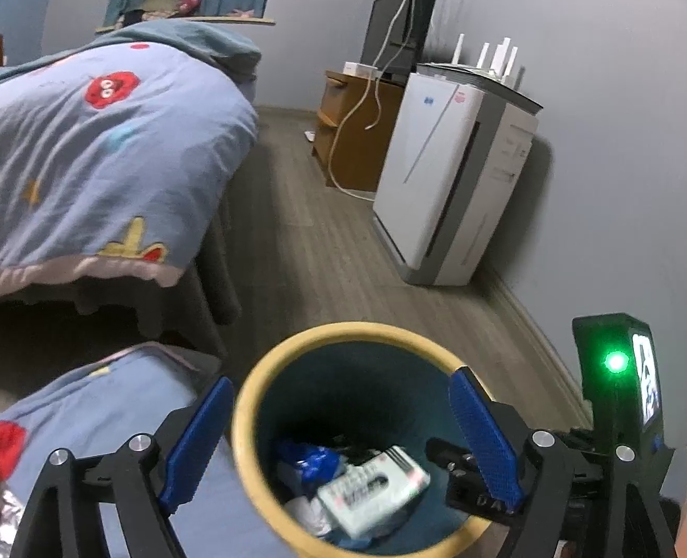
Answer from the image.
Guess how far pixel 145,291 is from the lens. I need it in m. 0.396 meters
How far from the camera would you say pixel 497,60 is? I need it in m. 0.697 meters
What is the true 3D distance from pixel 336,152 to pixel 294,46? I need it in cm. 180.6 centimeters
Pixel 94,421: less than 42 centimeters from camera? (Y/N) Y
